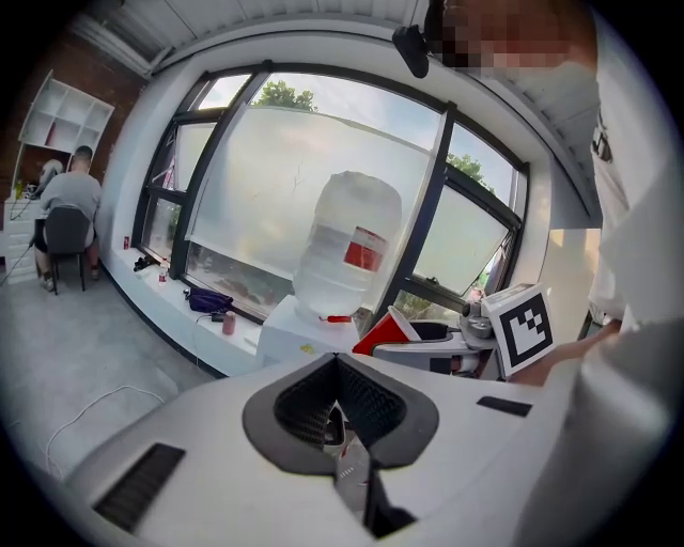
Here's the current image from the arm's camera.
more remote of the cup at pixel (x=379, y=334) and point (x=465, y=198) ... point (x=465, y=198)
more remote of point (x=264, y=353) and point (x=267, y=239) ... point (x=267, y=239)
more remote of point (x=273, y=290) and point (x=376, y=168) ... point (x=273, y=290)
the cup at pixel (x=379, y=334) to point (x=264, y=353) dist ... 15.4 inches
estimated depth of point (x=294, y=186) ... 39.4 inches
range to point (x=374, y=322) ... 39.5 inches
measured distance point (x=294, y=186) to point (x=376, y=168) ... 22.6 inches
